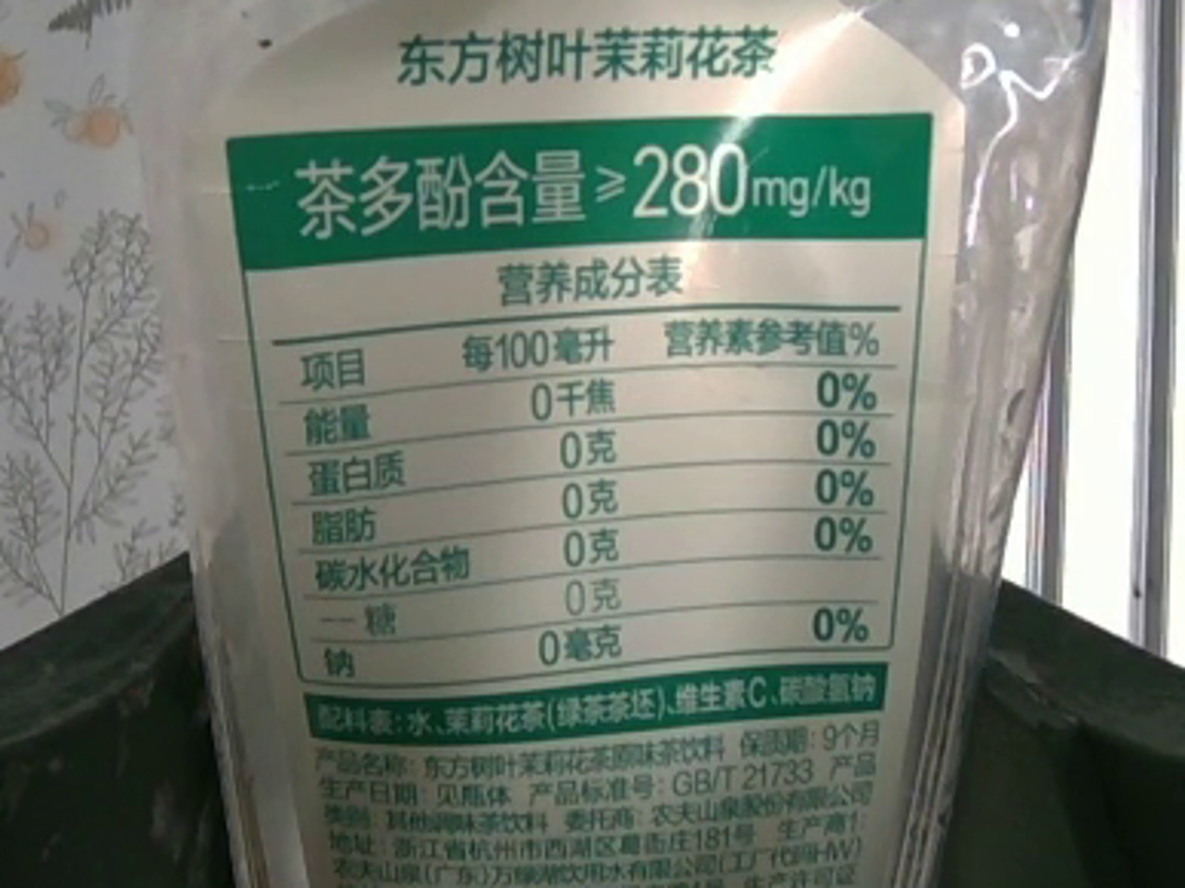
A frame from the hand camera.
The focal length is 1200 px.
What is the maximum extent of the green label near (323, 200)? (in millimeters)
40

